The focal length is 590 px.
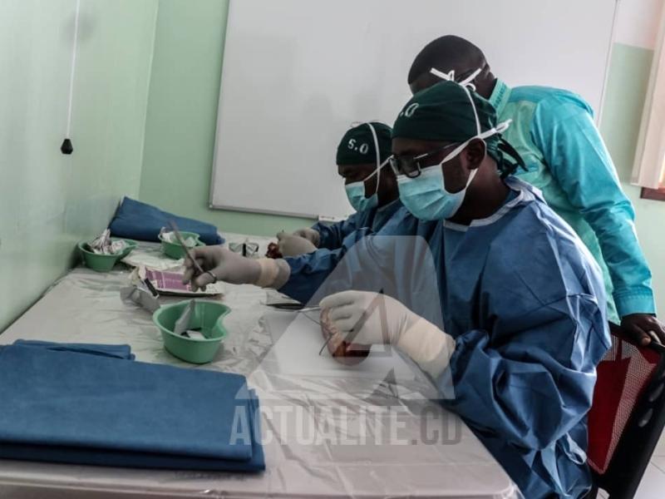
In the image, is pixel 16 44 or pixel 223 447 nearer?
pixel 223 447

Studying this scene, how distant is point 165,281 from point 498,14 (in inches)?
81.3

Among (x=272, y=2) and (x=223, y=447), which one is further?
(x=272, y=2)

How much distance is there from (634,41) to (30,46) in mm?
2703

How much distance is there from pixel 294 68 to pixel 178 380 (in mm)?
2022

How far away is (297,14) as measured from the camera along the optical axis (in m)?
2.56

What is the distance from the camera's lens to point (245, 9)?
252 centimetres

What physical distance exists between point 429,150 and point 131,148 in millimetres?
1621

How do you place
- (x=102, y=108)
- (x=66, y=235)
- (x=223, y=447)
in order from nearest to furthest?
(x=223, y=447) → (x=66, y=235) → (x=102, y=108)

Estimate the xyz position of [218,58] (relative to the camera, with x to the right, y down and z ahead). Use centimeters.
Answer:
(-50, -83, 258)

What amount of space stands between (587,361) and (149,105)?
7.22 ft

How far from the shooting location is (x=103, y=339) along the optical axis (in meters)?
1.06

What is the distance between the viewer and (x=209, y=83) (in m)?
2.59

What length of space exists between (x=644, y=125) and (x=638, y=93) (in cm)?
17

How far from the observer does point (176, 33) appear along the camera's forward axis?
254 centimetres

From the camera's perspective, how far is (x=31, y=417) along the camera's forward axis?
680 mm

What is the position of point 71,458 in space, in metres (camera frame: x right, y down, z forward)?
(-0.29, 0.23, 0.65)

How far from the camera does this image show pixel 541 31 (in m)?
2.71

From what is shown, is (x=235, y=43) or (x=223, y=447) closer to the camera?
(x=223, y=447)

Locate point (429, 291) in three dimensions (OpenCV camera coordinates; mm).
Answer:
(194, 84, 1181)

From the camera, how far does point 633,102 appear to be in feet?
9.29

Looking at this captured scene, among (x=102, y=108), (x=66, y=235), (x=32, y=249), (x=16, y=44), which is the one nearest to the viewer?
(x=16, y=44)

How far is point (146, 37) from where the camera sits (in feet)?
7.77
